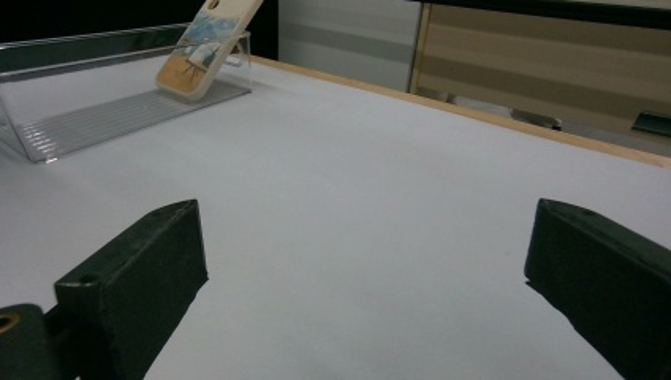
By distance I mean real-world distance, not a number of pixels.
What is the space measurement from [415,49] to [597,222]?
1540 millimetres

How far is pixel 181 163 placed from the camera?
0.984 feet

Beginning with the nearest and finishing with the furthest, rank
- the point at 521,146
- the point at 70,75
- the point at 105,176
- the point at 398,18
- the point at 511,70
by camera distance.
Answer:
the point at 105,176 < the point at 70,75 < the point at 521,146 < the point at 511,70 < the point at 398,18

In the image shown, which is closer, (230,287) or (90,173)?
(230,287)

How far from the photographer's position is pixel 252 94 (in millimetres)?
458

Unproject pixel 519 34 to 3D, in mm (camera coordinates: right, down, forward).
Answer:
(671, -566, 1231)

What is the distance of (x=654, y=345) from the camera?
63 mm

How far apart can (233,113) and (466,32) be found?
1236 millimetres

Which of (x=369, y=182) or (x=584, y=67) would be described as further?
(x=584, y=67)

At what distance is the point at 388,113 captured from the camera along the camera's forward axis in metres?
0.422

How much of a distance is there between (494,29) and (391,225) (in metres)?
1.322

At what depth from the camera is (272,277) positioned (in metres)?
0.200

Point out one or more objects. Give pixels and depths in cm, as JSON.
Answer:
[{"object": "case", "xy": [209, 48], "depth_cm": 41.1}, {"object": "tray", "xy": [102, 111], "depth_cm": 35.5}]

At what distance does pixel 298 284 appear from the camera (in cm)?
19.7

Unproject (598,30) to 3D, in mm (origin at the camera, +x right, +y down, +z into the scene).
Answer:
(862, -520, 1108)

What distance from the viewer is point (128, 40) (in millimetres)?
386

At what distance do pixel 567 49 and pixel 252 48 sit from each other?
1.227 meters

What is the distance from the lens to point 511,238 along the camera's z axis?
0.239m
